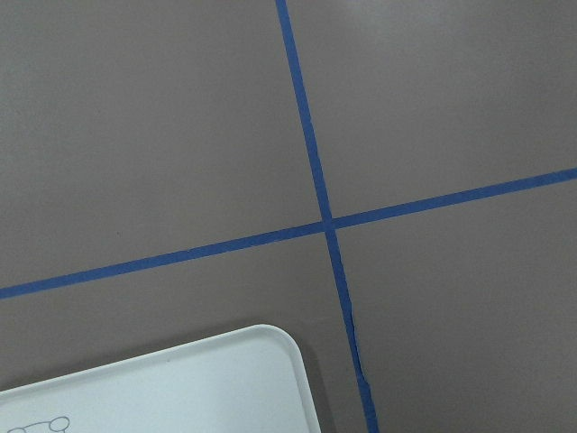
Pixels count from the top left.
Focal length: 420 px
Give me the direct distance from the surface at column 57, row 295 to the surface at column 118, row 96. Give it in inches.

7.9 inches

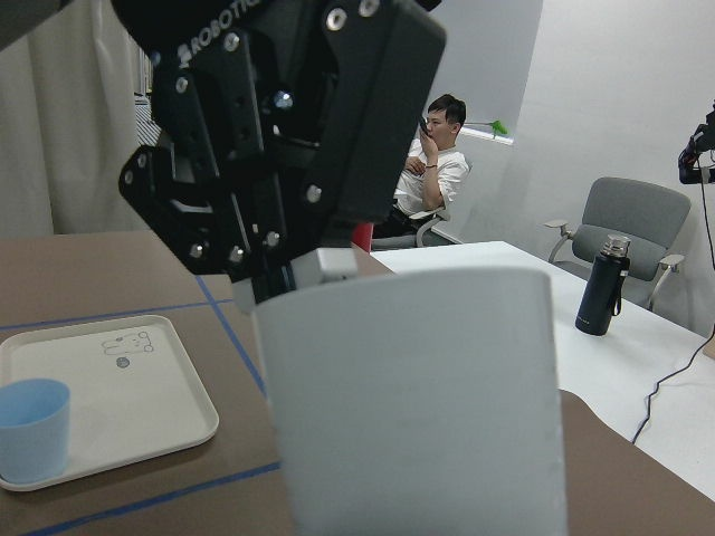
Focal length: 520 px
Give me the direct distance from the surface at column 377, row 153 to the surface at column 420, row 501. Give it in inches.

3.6 inches

